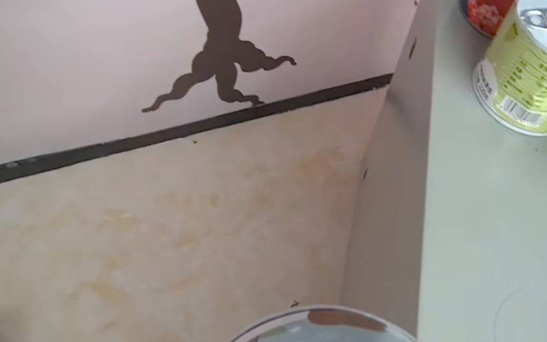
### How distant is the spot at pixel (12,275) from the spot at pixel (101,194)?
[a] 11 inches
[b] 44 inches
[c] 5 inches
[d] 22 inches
c

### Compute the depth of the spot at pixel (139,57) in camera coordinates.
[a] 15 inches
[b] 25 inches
b

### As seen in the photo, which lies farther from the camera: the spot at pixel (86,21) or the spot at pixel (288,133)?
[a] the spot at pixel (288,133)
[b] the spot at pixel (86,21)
a

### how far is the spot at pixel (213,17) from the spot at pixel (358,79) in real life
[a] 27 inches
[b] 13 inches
b

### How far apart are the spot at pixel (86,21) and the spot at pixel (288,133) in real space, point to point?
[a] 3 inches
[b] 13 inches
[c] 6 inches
b

